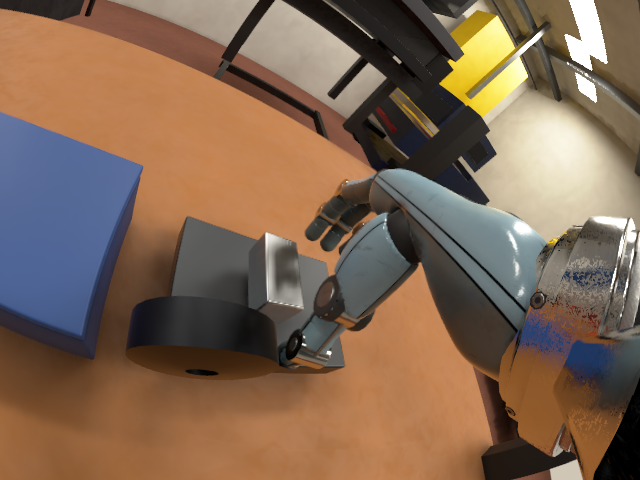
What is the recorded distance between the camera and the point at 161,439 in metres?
0.131

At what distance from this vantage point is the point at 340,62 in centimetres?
382.3

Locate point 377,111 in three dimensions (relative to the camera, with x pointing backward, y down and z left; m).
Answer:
(-2.619, -1.395, -0.624)

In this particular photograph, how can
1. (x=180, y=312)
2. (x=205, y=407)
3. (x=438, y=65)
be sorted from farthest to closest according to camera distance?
1. (x=438, y=65)
2. (x=205, y=407)
3. (x=180, y=312)

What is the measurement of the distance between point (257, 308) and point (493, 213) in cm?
15.1

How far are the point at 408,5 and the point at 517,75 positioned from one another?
156.79 inches

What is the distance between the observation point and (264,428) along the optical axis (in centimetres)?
18.7

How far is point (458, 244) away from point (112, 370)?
225 mm

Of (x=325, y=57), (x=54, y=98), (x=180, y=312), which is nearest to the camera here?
(x=180, y=312)

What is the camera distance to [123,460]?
0.333ft

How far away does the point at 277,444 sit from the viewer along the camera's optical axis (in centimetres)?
18.3

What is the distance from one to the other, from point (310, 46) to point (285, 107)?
1566mm

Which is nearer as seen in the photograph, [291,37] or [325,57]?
[291,37]

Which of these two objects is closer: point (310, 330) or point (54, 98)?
point (310, 330)

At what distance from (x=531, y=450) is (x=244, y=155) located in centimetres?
72.5

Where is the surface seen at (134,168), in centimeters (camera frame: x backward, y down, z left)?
(-16.8, -5.6, 14.5)

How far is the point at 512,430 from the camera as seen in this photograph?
220.1cm

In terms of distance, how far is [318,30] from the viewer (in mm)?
3328

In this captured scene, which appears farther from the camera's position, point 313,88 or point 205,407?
point 313,88

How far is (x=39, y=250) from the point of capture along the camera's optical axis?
0.092 meters

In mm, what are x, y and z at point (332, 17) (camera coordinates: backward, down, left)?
(-1287, -1423, -80)

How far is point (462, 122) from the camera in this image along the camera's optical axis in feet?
1.998

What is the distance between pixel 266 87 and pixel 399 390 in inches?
117.42
